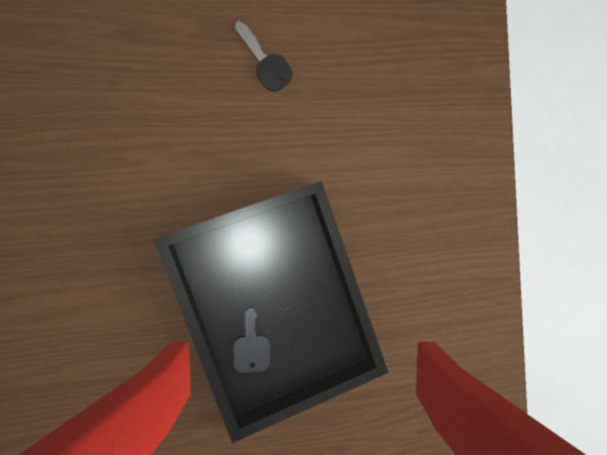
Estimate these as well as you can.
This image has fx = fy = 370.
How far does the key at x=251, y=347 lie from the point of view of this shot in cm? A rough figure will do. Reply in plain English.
The key at x=251, y=347 is at a depth of 27 centimeters.
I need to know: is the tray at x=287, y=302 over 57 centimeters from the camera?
No.
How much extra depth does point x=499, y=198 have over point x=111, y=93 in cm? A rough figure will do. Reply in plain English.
Along the viewing axis, point x=499, y=198 lies beyond point x=111, y=93 by 5 centimeters.
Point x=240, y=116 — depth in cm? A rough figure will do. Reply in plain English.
Point x=240, y=116 is at a depth of 28 centimeters.
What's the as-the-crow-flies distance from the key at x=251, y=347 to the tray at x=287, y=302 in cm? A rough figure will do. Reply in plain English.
Measured point to point, the key at x=251, y=347 and the tray at x=287, y=302 are 4 centimeters apart.
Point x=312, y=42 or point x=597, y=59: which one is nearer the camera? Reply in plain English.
Looking at point x=312, y=42 and point x=597, y=59, what sits nearer the lens is point x=312, y=42.
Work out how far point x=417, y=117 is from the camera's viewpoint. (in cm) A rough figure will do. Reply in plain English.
The z-distance from the camera to point x=417, y=117 is 30 centimeters.
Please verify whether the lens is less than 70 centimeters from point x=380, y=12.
Yes.
